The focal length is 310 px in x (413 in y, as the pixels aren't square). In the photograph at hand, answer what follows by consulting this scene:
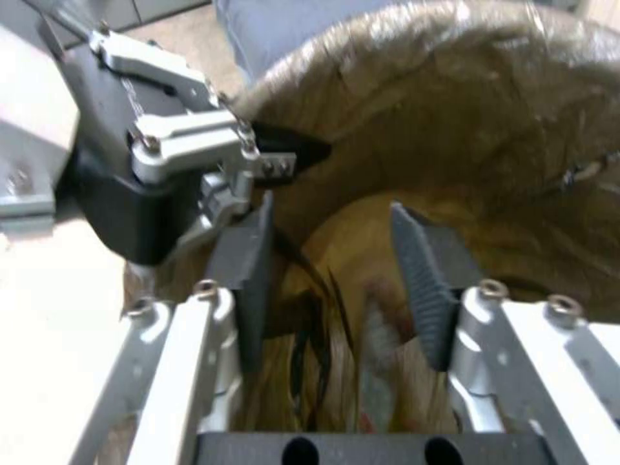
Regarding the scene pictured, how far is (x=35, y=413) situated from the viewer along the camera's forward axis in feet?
1.89

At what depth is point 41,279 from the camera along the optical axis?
0.77 meters

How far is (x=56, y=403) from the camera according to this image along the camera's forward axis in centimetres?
58.1

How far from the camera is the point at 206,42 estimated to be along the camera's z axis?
136.7 centimetres

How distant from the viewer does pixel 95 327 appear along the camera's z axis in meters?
0.66

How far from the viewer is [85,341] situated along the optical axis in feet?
2.12

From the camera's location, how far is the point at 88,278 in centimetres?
74.6

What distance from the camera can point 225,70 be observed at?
1.23m

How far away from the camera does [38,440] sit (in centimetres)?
54.8
